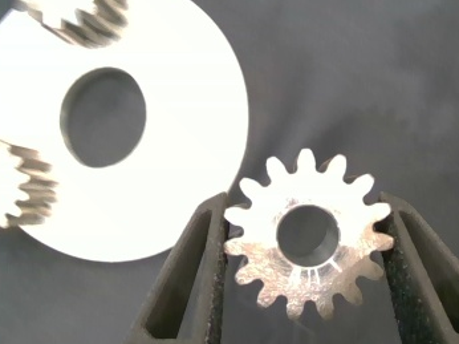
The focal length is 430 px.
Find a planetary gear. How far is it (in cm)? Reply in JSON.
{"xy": [80, 12], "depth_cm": 18.6}
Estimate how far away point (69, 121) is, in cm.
21.4
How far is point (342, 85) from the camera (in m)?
0.199
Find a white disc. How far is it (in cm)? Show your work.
Pixel: (128, 203)
Edges: (96, 50), (137, 258)
Size in pixels = √((137 − 96)² + (258 − 50)²) = 212 px
True size ≈ 10.0 cm
Depth = focal length × true size / size in pixels = 430 × 10.0 / 212 = 20.3 cm
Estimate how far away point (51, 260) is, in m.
0.221
